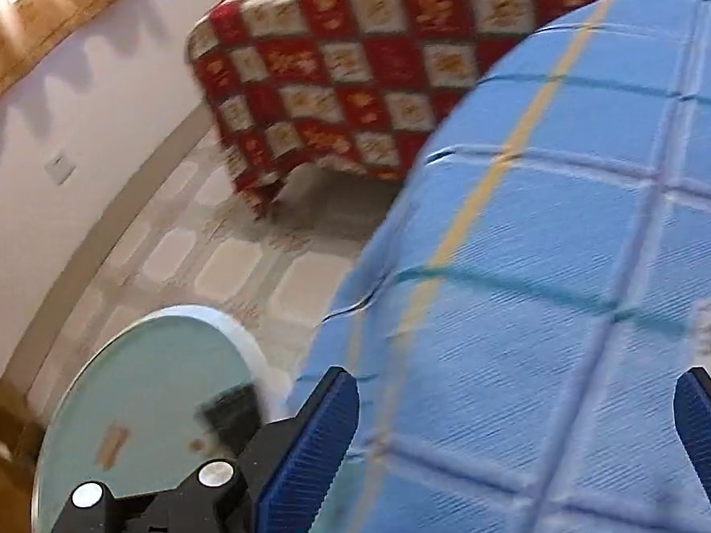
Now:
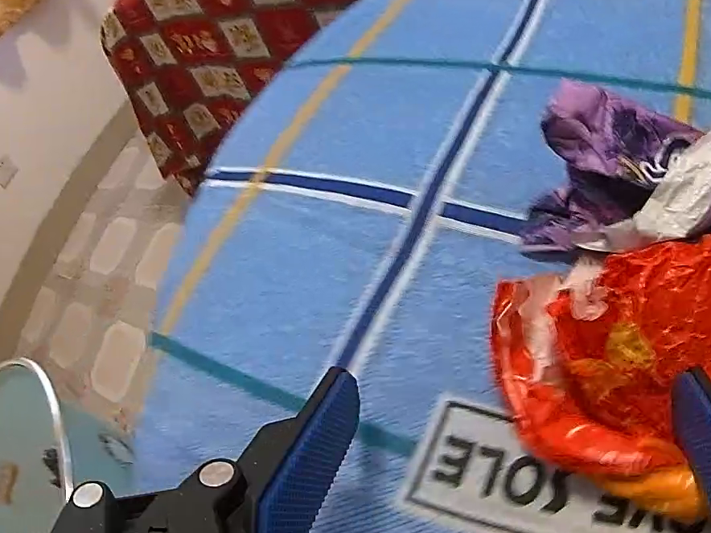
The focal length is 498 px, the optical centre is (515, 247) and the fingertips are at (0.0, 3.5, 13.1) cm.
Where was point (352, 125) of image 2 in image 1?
[576, 123]
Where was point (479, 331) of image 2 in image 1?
out of view
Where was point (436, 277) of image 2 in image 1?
[678, 227]
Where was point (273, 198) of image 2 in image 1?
[523, 172]
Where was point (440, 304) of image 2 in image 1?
[685, 244]
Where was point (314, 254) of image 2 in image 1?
[574, 209]
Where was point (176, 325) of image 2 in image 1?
[454, 259]
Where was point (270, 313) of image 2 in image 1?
[550, 249]
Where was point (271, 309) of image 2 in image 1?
[550, 245]
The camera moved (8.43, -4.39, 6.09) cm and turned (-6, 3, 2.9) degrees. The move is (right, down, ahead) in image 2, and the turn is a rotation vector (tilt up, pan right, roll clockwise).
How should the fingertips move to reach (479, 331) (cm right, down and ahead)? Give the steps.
In image 1: out of view, so can't triangulate
Depth ≈ 14.2 cm
Right of the camera = (x − centre x) × depth ÷ focal length = (479 − 515) × 14.2 ÷ 498 = -1.0 cm
Down from the camera = (y − centre y) × depth ÷ focal length = (331 − 247) × 14.2 ÷ 498 = 2.4 cm
Offset = (right, down, depth) − fingertips = (-1.0, 2.4, 14.2) − (0.0, 3.5, 13.1) = (-1.0, -1.1, 1.1) cm
Is that point where the fingertips would close? maybe
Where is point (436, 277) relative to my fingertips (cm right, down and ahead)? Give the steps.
In image 1: (678, 227)
Lens distortion: small
Without the rotation = (678, 227) rotated by (6, -3, -2.9) degrees = (649, 168)
Shift in x = 649 − 436 = 213 px
Pixels from centre = 649 − 515 = 134 px
Depth = (focal length × move right − pixels from centre × move ahead) ÷ shift = (498 × 8.43 − 134 × 6.09) ÷ 213 = (4198.14 − 816.06) ÷ 213 = 3382.08 ÷ 213 = 15.9 cm
Right of the camera = (x − centre x) × depth ÷ focal length = (436 − 515) × 15.9 ÷ 498 = -2.5 cm
Down from the camera = (y − centre y) × depth ÷ focal length = (277 − 247) × 15.9 ÷ 498 = 1.0 cm
Offset = (right, down, depth) − fingertips = (-2.5, 1.0, 15.9) − (0.0, 3.5, 13.1) = (-2.5, -2.5, 2.8) cm
Is that point where the fingertips would close? no
